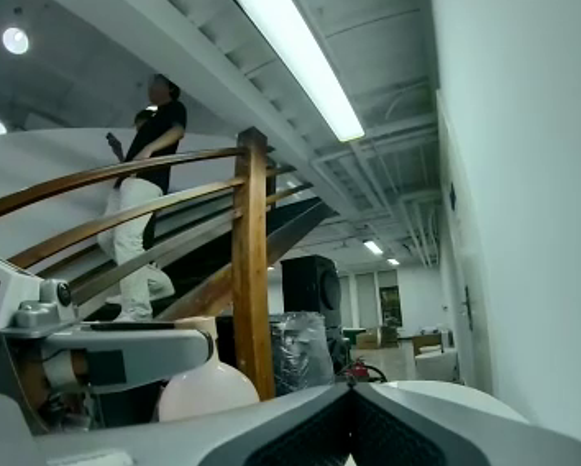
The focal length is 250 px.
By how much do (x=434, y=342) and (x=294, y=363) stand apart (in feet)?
10.79

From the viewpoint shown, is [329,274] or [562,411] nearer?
[562,411]

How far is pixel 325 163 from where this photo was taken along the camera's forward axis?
7.909ft

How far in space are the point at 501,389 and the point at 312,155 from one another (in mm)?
2149

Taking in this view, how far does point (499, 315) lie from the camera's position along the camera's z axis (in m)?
0.61

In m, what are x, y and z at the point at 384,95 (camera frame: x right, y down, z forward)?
(0.624, -1.005, 1.609)

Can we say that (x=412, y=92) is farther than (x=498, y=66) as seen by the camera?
Yes

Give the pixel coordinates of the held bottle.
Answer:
(210, 391)

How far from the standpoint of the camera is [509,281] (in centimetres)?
50.7

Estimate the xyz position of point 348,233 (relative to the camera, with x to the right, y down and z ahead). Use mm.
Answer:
(817, 3, 3472)

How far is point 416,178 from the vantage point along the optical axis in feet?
7.89

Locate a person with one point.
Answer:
[146,178]

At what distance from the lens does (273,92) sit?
5.494ft

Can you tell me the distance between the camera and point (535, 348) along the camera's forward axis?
13.08 inches

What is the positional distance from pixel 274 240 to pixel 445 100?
142.0 cm

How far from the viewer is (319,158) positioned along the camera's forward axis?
207.0 cm

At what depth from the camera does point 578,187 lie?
18.9 centimetres

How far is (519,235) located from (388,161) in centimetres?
185.9

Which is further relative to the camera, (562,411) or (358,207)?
(358,207)
